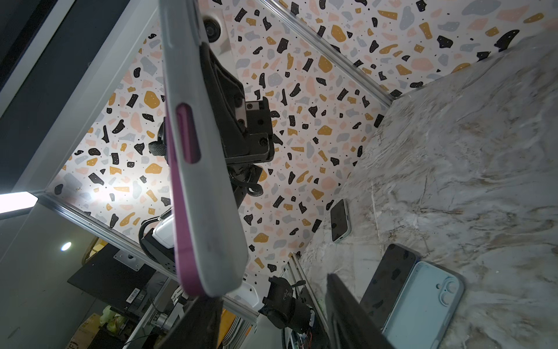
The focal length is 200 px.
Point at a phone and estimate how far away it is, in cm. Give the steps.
Location: (398, 261)
Endpoints: (372, 278), (399, 292)
Apparent size = √((399 − 372)² + (292 − 278)²) = 30 px
Real size ≈ 5.6 cm
Distance = focal length × real size / apparent size = 200 × 5.6 / 30 = 37.3 cm
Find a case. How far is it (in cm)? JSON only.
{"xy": [429, 298], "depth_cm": 30.8}
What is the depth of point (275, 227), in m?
0.824
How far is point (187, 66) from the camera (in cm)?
7.7
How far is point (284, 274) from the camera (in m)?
0.800
